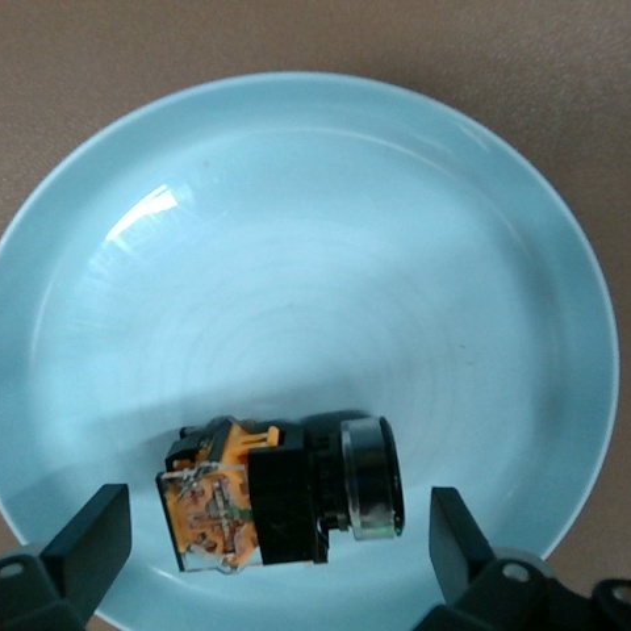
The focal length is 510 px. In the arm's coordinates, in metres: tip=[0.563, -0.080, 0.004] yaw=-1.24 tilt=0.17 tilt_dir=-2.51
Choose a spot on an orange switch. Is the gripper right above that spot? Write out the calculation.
Orange switch: at (279, 493)
Going straight down, the gripper lands at: (279, 513)
Gap right in the picture: about 0.001 m
Gap up in the picture: about 0.021 m
Picture right, in the arm's axes = (cos(yaw), sin(yaw)) = (cos(-1.24), sin(-1.24)) = (0.325, -0.946)
Picture up, in the arm's axes = (-sin(yaw), cos(yaw)) = (0.946, 0.325)
Move = gap right * picture right + gap up * picture up = 0.001 * (0.325, -0.946) + 0.021 * (0.946, 0.325) = (0.020, 0.006) m
Goal = tip + move = (0.563, -0.080) + (0.020, 0.006) = (0.583, -0.074) m
Distance to move = sqrt(0.020^2 + 0.006^2) = 0.021 m
Lined up (within 0.02 m)? 0.021 >= 0.02, so no
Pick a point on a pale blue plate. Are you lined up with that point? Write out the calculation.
Pale blue plate: at (283, 237)
Going straight down, the gripper lands at: (279, 513)
Gap right in the picture: about 0.004 m
Gap up in the picture: about 0.088 m
Picture right, in the arm's axes = (cos(yaw), sin(yaw)) = (cos(-1.24), sin(-1.24)) = (0.325, -0.946)
Picture up, in the arm's axes = (-sin(yaw), cos(yaw)) = (0.946, 0.325)
Move = gap right * picture right + gap up * picture up = 0.004 * (0.325, -0.946) + 0.088 * (0.946, 0.325) = (0.085, 0.025) m
Goal = tip + move = (0.563, -0.080) + (0.085, 0.025) = (0.648, -0.055) m
Distance to move = sqrt(0.085^2 + 0.025^2) = 0.089 m
Lined up (within 0.02 m)? 0.089 >= 0.02, so no
